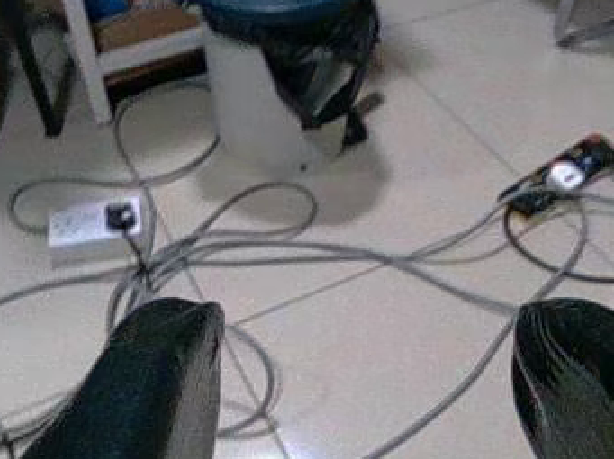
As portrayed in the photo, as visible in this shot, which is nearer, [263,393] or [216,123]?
[263,393]

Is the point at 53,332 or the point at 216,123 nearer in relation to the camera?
the point at 53,332

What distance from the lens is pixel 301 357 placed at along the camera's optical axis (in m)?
0.94

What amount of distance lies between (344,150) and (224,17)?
1.081 ft

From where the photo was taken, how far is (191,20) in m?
1.24

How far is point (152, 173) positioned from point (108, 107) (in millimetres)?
200

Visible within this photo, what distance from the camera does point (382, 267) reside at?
1.03 m

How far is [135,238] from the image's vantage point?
1057mm

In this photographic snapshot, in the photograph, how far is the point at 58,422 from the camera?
67 millimetres

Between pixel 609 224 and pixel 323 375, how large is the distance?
0.49m

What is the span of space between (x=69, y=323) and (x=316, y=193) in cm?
41.1

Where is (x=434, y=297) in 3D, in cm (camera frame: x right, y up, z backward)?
(17.3, -9.4, -99.2)

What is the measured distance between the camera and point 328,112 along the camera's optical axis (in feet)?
3.44

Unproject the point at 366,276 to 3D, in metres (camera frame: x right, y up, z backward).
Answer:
(0.082, -0.067, -1.023)

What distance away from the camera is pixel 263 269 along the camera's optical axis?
40.80 inches

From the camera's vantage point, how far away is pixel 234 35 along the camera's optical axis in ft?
3.22

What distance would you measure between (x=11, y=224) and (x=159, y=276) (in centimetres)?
26.1

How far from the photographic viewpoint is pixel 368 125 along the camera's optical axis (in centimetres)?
125.2

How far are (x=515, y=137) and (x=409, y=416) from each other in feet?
1.83

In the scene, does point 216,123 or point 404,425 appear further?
point 216,123

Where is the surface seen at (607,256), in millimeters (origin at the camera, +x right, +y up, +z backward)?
(427, -39, -1037)
